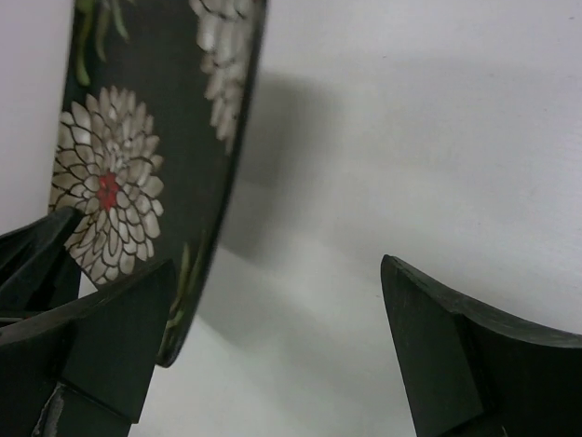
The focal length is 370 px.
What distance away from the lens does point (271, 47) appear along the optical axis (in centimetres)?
26.1

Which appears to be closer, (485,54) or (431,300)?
(431,300)

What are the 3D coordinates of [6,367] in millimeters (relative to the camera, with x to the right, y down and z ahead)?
(-48, 25, 62)

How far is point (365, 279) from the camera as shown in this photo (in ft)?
0.664

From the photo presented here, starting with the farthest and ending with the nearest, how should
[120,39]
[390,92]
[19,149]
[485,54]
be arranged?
[19,149] → [120,39] → [390,92] → [485,54]

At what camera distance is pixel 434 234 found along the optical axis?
18.0 cm

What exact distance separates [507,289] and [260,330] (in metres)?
0.154

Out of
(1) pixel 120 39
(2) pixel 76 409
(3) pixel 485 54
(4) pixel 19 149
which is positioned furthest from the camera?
(4) pixel 19 149

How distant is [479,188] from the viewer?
0.168m

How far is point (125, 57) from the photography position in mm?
220

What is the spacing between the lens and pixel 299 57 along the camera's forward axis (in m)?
0.244

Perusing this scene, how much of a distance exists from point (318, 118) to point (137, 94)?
0.358ft

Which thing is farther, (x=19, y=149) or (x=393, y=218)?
(x=19, y=149)

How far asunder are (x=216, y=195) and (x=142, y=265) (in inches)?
2.97

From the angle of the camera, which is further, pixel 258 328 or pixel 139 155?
pixel 258 328

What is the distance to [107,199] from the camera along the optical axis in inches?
9.46

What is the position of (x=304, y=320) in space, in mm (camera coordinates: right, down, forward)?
(9, 63, 227)

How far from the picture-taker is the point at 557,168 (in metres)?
0.150

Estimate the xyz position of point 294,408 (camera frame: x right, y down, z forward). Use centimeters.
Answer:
(0.2, 11.8, 22.8)

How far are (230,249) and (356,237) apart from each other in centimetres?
10.7

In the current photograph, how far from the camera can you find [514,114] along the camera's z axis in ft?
0.527

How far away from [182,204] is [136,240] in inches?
1.94

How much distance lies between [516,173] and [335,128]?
0.101 metres
